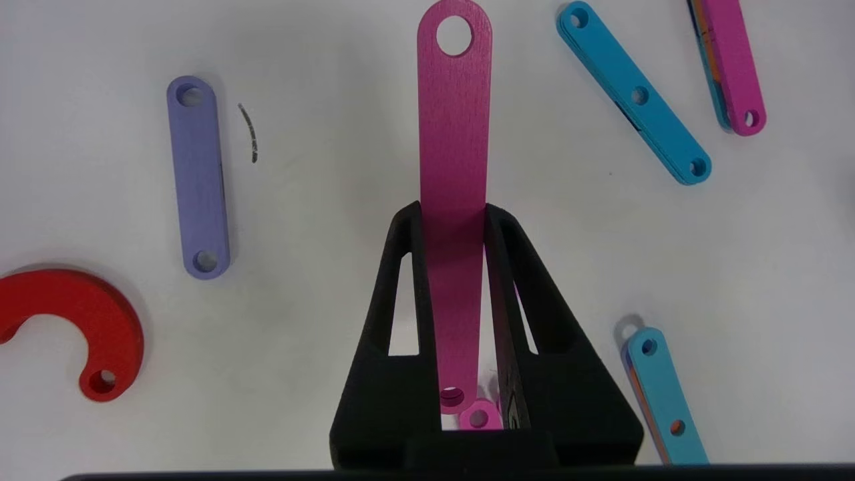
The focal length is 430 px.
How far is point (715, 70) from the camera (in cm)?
22.9
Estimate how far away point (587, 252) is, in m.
0.23
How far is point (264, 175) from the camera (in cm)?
19.8
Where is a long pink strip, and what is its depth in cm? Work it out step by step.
Pixel: (453, 153)
Edge pixels: (422, 215), (484, 214)
Size in pixels = √((484 - 422)² + (215 - 214)²) = 62 px
Physical size ≈ 1.8 cm
Distance from the camera = focal length · physical size / size in pixels = 430 · 1.8 / 62 = 12.5 cm
